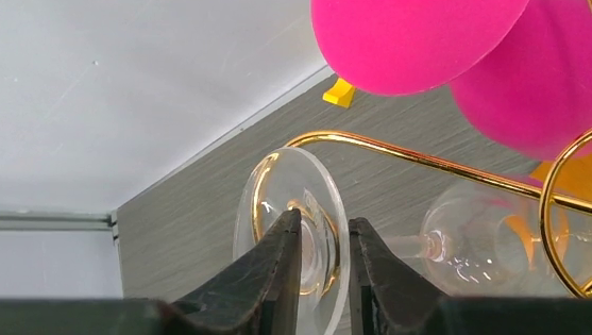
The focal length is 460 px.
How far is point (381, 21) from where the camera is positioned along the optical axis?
0.138 m

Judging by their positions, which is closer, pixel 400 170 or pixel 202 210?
pixel 400 170

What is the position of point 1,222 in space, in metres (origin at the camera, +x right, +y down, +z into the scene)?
(-0.519, 0.098, 0.850)

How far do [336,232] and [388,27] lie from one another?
64 mm

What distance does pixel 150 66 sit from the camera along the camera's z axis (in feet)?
1.827

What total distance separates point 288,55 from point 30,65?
28.7 cm

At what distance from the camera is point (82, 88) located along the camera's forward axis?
572 millimetres

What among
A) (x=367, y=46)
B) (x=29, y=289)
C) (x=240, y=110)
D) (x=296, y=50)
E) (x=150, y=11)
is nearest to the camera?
(x=367, y=46)

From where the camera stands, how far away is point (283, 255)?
0.352 ft

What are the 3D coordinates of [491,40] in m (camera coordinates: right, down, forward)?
(0.050, -0.033, 0.115)

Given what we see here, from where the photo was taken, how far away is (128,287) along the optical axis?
87.8cm

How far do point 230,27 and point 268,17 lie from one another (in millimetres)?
44

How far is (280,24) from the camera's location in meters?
0.532

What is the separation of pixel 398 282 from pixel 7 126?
650 mm

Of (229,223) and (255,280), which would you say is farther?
(229,223)

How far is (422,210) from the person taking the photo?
494mm

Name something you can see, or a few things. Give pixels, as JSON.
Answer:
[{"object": "clear wine glass", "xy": [475, 237]}, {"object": "slim stem", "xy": [404, 247]}]

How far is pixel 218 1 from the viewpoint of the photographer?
0.479 meters
